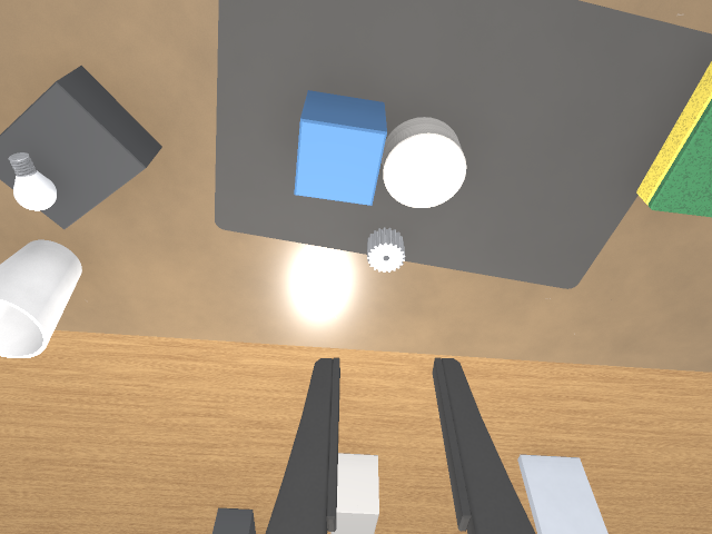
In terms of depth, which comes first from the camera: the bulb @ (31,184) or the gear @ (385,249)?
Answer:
the bulb
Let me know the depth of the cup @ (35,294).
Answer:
35.8 centimeters
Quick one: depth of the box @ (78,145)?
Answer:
31.0 centimeters
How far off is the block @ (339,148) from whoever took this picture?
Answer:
29.0 centimeters
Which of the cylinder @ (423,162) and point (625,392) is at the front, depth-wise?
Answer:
the cylinder @ (423,162)
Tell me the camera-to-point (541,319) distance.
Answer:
45.7 centimeters
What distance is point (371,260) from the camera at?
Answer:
38.5 centimeters
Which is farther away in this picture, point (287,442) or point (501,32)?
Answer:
point (287,442)
